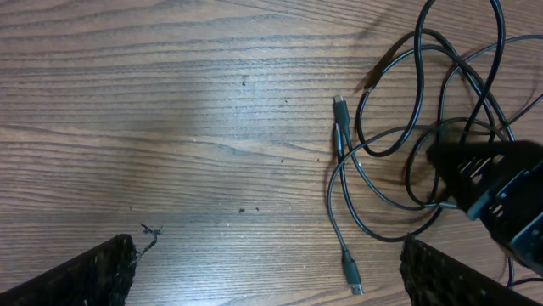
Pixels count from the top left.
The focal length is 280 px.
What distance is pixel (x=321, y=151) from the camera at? It's 28.6 cm away.
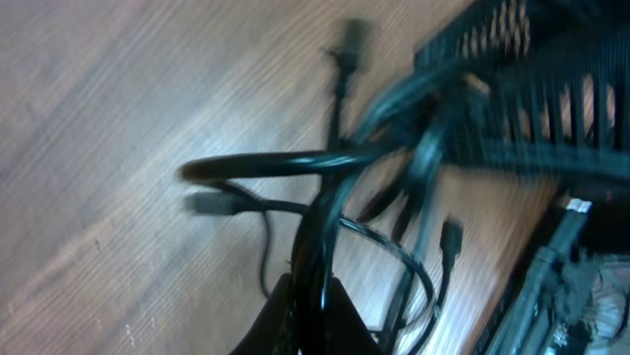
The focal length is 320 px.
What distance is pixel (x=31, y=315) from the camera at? It's 25.3 cm away.
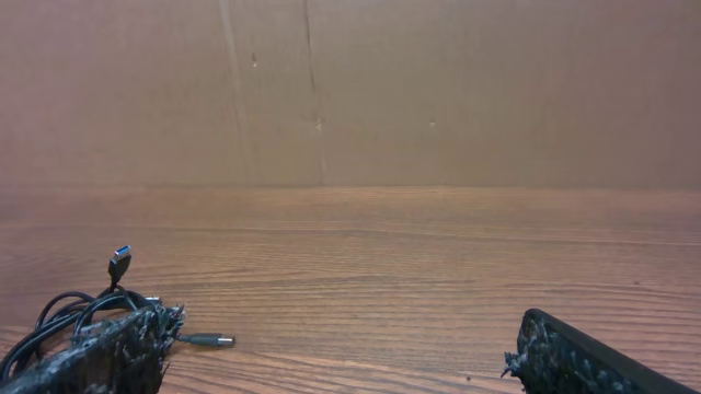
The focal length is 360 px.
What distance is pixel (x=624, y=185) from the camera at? It's 56.4 cm away.
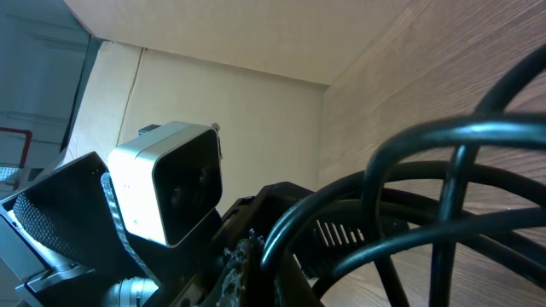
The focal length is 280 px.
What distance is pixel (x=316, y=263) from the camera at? It's 16.9 cm away.
